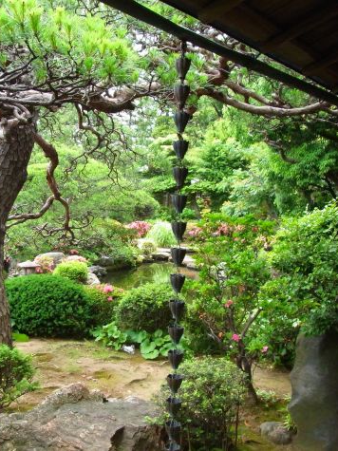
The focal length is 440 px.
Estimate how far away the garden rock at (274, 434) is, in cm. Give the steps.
Edges: (260, 433), (292, 433)
True span ≈ 26.1 cm
Span in the image = 292 − 260 = 32 px
Depth = focal length × true span ÷ span in the image = 440 × 26.1 ÷ 32 = 358.9 cm
